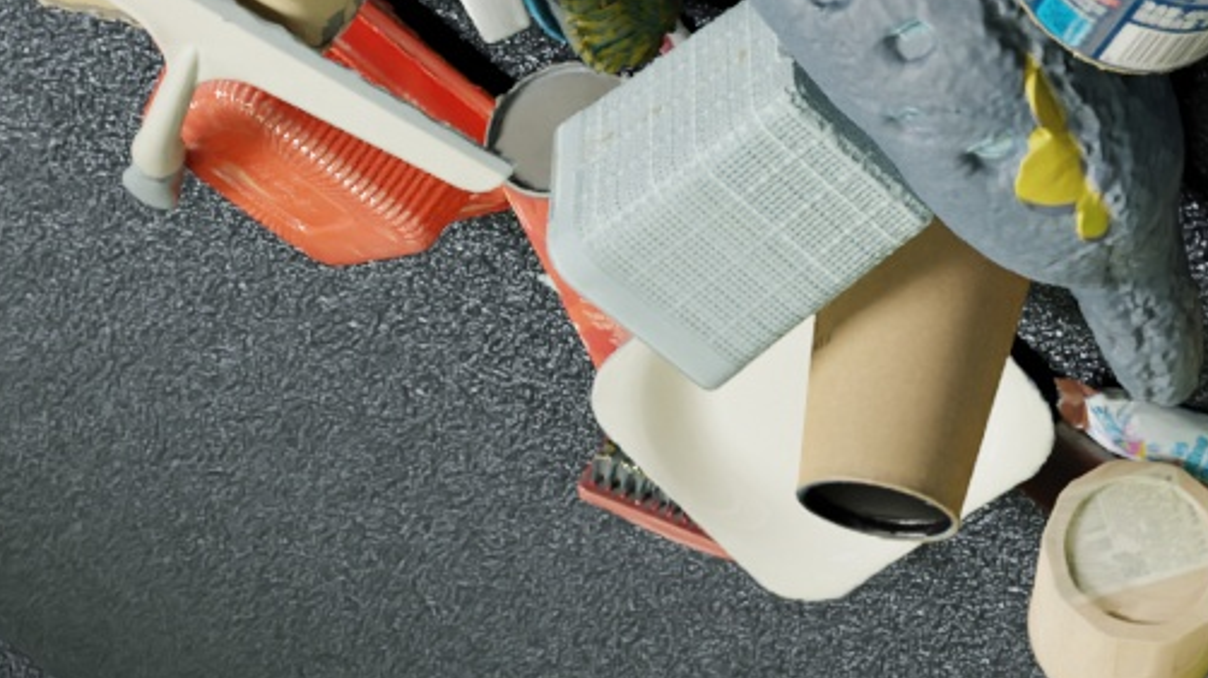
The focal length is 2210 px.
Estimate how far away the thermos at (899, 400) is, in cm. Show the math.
Opposite edges: (944, 225), (851, 530)
Actual span parallel to the image plane ≈ 12.0 cm
Apparent span = √((944 - 851)² + (530 - 225)²) = 319 px
Distance from the camera = focal length · actual span / apparent span = 2210 · 12.0 / 319 = 83.1 cm
